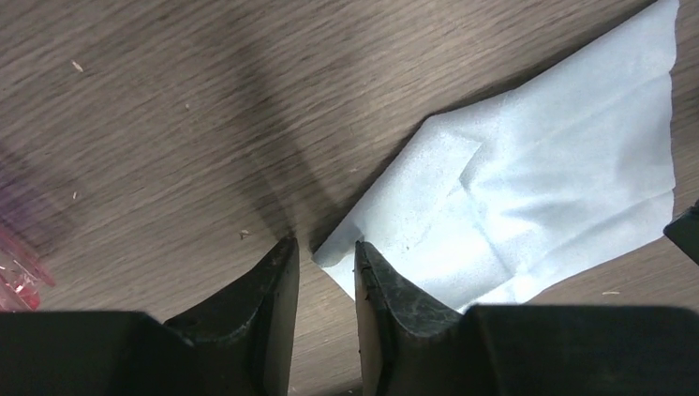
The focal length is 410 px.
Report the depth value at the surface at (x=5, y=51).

94mm

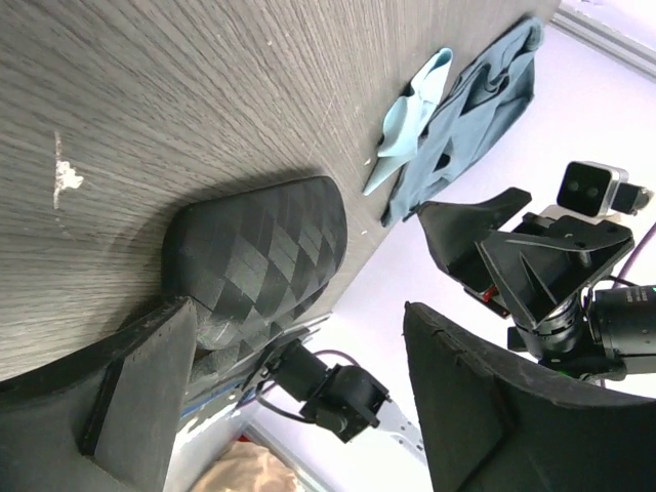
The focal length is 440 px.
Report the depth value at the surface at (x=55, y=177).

106mm

